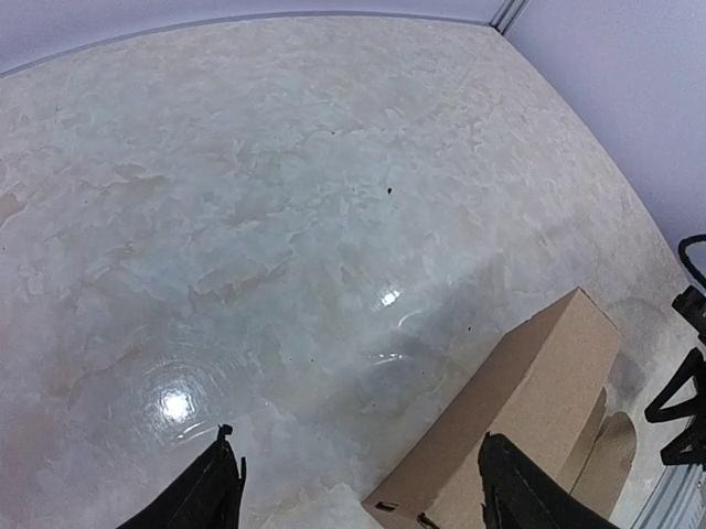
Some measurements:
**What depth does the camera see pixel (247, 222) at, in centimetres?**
28.0 cm

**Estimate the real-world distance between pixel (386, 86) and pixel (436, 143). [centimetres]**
9.3 cm

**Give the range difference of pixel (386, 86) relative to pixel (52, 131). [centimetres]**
15.2 cm

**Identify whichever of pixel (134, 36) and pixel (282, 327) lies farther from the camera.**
pixel (134, 36)

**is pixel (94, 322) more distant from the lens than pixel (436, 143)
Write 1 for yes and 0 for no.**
0

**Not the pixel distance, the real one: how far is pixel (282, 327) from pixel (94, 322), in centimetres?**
12.8 cm

